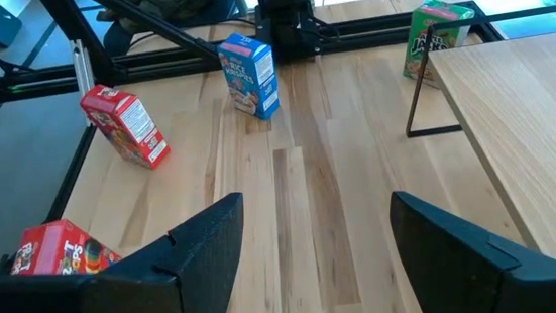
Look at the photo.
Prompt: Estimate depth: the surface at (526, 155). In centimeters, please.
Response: 27.0 centimeters

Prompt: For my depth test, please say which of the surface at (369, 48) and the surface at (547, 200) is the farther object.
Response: the surface at (369, 48)

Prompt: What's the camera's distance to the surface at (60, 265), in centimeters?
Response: 31.3 centimeters

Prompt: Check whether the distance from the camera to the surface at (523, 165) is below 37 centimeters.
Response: yes

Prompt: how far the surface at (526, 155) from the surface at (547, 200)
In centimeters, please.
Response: 4.3 centimeters

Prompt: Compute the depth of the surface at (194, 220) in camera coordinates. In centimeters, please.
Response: 8.5 centimeters

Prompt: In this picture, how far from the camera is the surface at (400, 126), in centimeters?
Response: 49.7 centimeters

